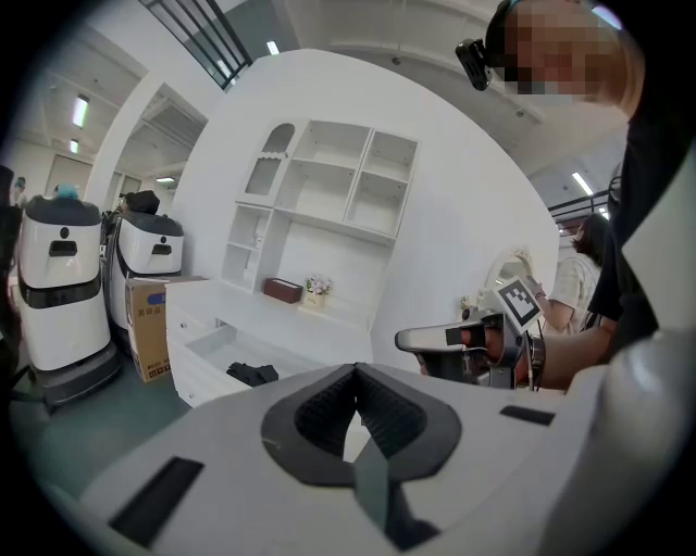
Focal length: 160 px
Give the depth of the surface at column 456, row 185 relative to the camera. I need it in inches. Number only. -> 38.6
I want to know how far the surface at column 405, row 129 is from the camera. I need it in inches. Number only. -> 38.5
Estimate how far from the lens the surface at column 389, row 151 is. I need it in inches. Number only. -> 35.9
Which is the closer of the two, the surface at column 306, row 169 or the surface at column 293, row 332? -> surface at column 293, row 332
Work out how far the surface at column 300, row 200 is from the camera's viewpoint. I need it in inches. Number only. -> 41.7
